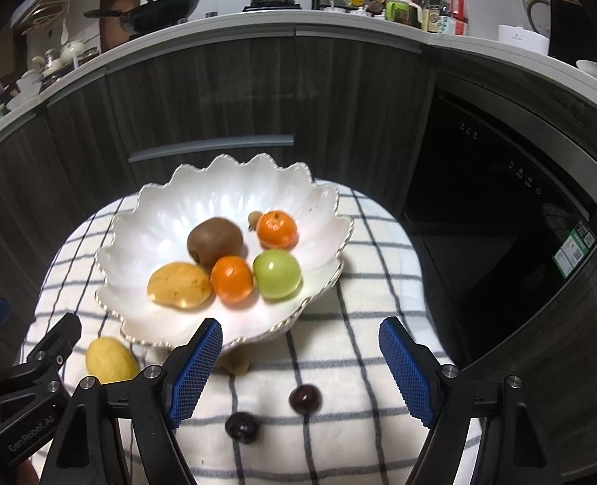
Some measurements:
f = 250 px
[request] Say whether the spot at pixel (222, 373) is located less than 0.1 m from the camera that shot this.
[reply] No.
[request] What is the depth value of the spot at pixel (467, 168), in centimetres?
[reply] 47.7 cm.
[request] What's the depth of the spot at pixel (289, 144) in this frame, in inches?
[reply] 28.7 in.
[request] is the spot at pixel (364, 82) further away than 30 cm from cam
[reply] Yes.
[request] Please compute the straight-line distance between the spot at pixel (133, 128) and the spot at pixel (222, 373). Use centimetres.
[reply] 81.4 cm.
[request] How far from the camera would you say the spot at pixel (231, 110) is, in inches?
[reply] 25.3 in.
